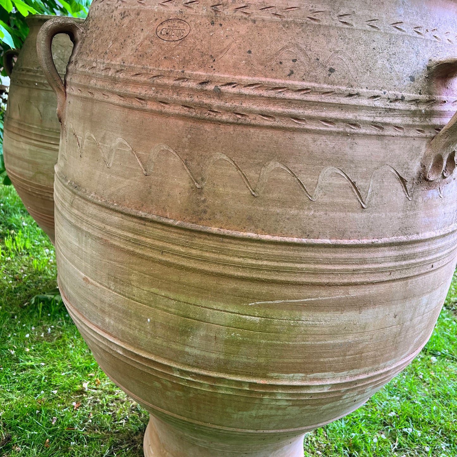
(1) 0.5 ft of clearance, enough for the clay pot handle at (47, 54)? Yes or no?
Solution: yes
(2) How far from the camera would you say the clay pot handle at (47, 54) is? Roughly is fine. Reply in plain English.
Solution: Estimated at 5 ft.
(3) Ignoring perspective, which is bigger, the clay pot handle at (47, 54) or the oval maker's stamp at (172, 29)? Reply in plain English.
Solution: Probably the clay pot handle.
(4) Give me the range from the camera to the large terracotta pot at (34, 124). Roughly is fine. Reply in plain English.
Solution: Roughly 7 ft.
